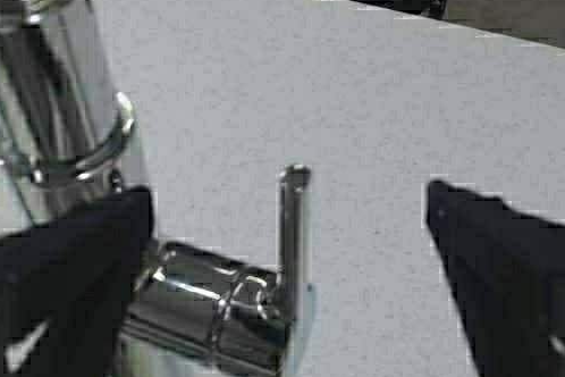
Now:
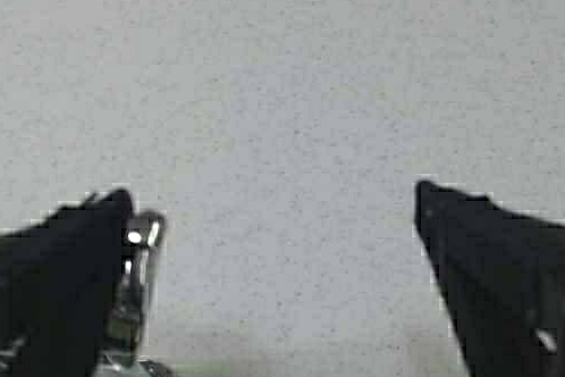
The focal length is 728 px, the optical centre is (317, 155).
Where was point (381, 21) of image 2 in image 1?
[528, 156]
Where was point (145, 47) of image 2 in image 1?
[307, 113]
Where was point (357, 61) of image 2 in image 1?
[500, 185]
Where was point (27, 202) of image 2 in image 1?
[171, 217]
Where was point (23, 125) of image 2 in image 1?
[182, 147]
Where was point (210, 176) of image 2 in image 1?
[344, 246]
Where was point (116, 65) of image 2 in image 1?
[277, 121]
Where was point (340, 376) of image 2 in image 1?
out of view
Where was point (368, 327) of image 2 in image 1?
out of view
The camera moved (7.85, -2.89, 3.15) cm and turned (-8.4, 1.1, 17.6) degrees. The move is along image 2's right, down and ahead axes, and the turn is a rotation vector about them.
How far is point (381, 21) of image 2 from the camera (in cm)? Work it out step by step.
Match in image 1: (528, 156)
Lens distortion: small
With the camera's turn undone = (528, 156) rotated by (8.4, -1.1, -17.6) degrees = (490, -12)
Disparity in x = 490 - 381 = 109 px
Pixels from centre = 490 - 317 = 173 px
Depth = (focal length * move right - pixels from centre * move ahead) / disparity = (728 * 7.85 - 173 * 3.15) / 109 = (5714.8 - 544.95) / 109 = 5169.85 / 109 = 47.4 cm
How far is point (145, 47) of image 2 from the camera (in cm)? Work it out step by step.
Match in image 1: (307, 113)
Lens distortion: small
With the camera's turn undone = (307, 113) rotated by (8.4, -1.1, -17.6) degrees = (264, 13)
Disparity in x = 264 - 145 = 119 px
Pixels from centre = 264 - 317 = -53 px
Depth = (focal length * move right - pixels from centre * move ahead) / disparity = (728 * 7.85 - (-53) * 3.15) / 119 = (5714.8 - (-166.95)) / 119 = 5881.75 / 119 = 49.4 cm
